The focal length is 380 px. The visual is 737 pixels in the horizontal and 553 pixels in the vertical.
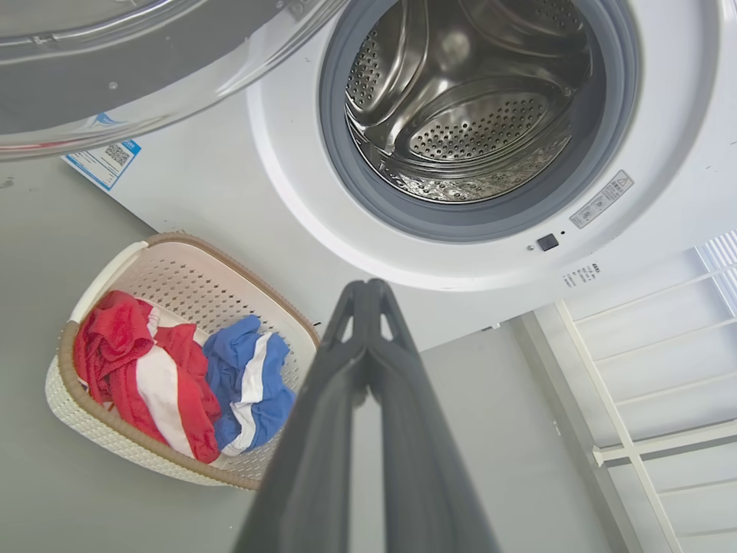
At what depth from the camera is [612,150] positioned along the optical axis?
41.0 cm

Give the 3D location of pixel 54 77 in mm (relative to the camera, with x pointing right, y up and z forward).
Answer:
(-199, 126, 233)

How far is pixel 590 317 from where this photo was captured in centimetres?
184.1

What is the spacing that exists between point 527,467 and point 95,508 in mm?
1264

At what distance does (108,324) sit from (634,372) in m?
2.021

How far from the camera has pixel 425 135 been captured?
0.810 metres

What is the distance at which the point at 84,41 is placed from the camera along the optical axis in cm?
23.4

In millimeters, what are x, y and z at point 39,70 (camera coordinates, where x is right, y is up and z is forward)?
(-203, 127, 226)

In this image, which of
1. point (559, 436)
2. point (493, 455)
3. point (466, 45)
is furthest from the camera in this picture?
point (559, 436)

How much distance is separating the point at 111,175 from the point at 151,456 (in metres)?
0.368

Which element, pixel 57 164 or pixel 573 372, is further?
pixel 573 372

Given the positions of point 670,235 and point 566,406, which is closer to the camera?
point 670,235

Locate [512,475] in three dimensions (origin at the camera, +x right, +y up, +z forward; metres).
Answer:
(0.448, -0.624, 1.172)

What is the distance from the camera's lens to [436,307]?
1.961 ft

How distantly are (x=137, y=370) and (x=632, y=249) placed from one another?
599 mm

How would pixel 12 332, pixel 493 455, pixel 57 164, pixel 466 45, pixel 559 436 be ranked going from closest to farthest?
pixel 12 332 < pixel 57 164 < pixel 466 45 < pixel 493 455 < pixel 559 436

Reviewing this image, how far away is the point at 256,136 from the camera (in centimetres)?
44.9

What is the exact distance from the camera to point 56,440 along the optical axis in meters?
0.419

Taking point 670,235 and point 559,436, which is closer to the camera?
point 670,235

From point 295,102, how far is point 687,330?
192.8 cm

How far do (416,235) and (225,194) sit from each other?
0.265 m

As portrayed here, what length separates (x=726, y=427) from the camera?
4.693 feet

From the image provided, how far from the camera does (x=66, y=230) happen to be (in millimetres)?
509
